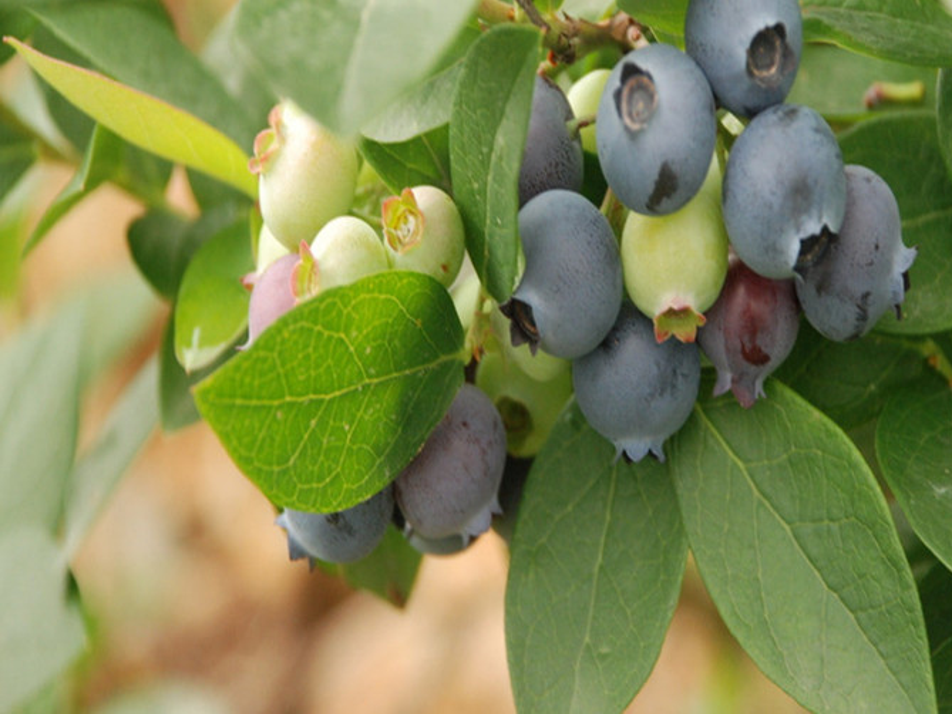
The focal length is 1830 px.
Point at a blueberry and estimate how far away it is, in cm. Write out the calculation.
Pixel: (783, 191)
Edges: (773, 278), (793, 105)
Span in pixels = sqrt((793 - 773)**2 + (278 - 105)**2) = 174 px
Physical span ~ 1.5 cm
Depth = focal length * physical span / span in pixels = 1830 * 1.5 / 174 = 15.8 cm
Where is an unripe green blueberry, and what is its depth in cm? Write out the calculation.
Pixel: (676, 265)
Edges: (662, 340), (703, 188)
Span in pixels = sqrt((703 - 662)**2 + (340 - 188)**2) = 157 px
Physical span ~ 1.5 cm
Depth = focal length * physical span / span in pixels = 1830 * 1.5 / 157 = 17.5 cm
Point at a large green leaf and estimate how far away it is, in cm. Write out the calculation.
Pixel: (494, 150)
Edges: (488, 289), (500, 27)
Span in pixels = sqrt((500 - 488)**2 + (289 - 27)**2) = 262 px
Physical span ~ 2.4 cm
Depth = focal length * physical span / span in pixels = 1830 * 2.4 / 262 = 16.8 cm
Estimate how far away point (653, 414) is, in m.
0.175
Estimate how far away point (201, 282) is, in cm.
21.8
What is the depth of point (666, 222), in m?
0.170
